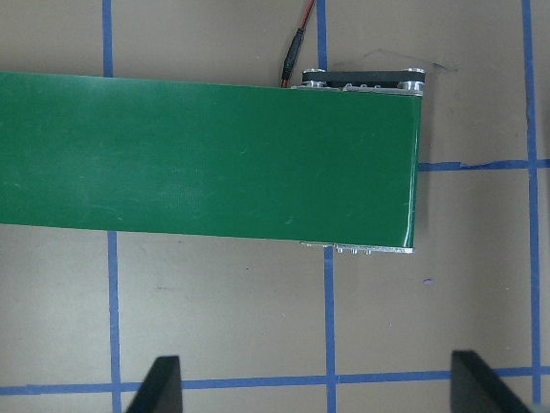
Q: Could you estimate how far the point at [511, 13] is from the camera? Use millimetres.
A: Close to 501 mm.
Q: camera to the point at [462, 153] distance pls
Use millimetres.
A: That's 508 mm.
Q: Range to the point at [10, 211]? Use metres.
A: Roughly 0.436 m.
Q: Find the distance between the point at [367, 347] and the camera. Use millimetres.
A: Depth: 514 mm.
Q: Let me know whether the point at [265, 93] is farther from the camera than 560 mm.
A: no
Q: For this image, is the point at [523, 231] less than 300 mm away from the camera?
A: no
